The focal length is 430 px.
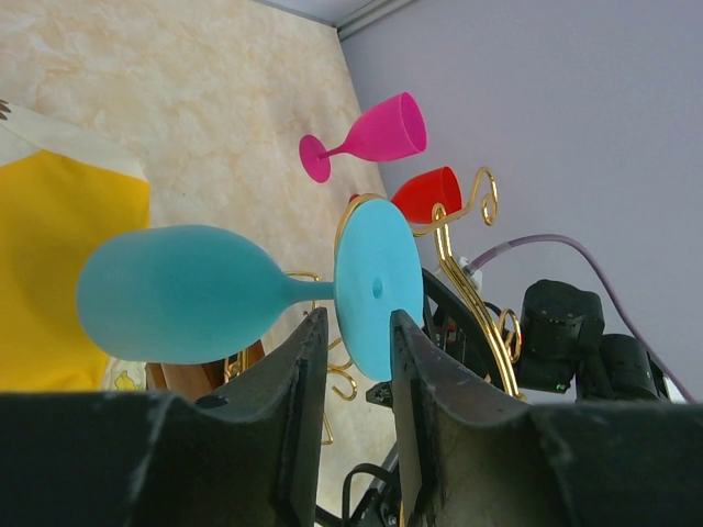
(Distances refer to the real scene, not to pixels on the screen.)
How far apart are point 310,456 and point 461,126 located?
0.784m

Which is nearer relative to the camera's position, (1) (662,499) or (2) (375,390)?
(1) (662,499)

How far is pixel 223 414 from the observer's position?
0.211 feet

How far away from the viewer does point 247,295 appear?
187 mm

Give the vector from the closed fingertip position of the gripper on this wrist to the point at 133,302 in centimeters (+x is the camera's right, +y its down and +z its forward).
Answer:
(-10.4, -0.1, 4.7)

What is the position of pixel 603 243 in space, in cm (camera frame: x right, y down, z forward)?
(42.7, -3.6, 73.8)

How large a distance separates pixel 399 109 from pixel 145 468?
557mm

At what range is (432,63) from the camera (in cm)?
78.5

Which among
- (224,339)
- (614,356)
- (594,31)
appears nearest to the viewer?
(224,339)

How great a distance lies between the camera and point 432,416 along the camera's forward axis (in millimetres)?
60

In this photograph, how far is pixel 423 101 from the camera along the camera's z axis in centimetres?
81.2

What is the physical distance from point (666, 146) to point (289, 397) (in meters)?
0.788

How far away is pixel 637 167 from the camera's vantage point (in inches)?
26.85

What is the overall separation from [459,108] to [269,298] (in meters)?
0.706

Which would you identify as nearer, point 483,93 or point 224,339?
point 224,339

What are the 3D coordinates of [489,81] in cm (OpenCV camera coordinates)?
(23.2, -32.0, 74.9)

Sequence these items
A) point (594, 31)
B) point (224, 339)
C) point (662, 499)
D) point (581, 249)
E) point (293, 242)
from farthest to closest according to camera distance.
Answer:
point (581, 249) > point (594, 31) > point (293, 242) > point (224, 339) > point (662, 499)

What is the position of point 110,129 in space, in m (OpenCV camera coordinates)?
(-0.221, -0.121, 0.381)

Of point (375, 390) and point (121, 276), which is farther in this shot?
point (375, 390)

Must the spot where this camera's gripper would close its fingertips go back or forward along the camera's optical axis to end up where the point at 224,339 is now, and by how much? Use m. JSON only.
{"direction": "forward", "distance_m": 0.043}

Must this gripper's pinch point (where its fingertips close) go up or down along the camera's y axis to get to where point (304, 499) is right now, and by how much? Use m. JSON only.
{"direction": "down", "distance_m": 0.030}

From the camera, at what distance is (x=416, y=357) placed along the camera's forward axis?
0.323 ft

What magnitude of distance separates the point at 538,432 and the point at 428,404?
0.039 meters

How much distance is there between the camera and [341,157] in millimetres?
718

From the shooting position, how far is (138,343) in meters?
0.202

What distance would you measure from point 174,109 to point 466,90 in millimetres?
528

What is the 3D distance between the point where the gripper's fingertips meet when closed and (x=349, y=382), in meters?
0.480
